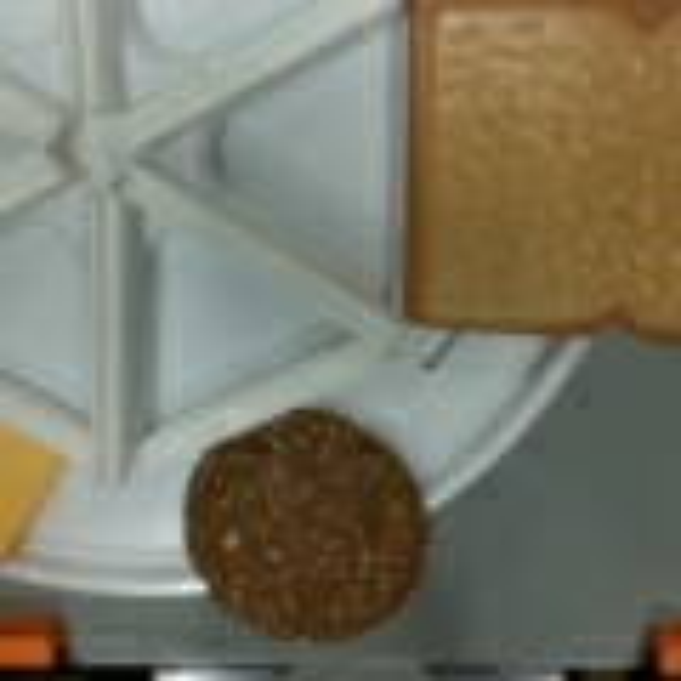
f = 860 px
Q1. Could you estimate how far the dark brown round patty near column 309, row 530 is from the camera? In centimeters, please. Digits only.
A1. 25.5

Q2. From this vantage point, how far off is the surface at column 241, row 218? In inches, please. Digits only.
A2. 8.6

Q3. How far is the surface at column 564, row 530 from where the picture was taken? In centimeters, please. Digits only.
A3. 36.8

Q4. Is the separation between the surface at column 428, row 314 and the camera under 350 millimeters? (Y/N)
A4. Y

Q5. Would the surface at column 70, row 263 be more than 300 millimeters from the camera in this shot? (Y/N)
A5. N

